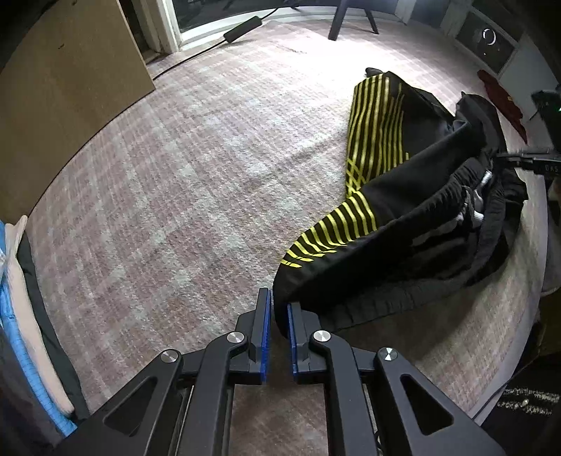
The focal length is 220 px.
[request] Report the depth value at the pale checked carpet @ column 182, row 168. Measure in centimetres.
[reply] approx. 19.2 cm
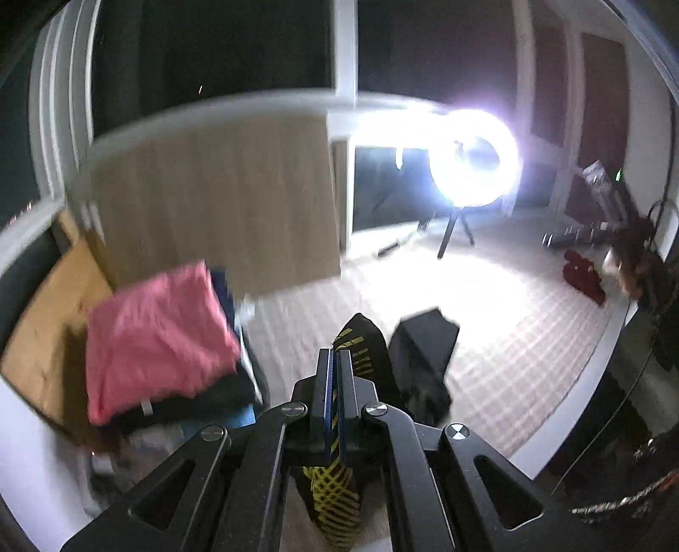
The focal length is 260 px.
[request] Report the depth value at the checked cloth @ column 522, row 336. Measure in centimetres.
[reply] approx. 49.7 cm
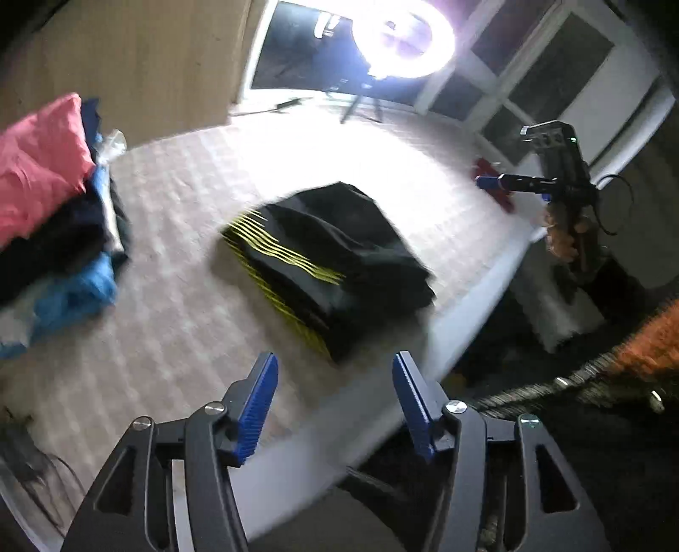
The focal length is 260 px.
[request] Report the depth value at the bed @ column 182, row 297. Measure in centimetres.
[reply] approx. 27.0 cm
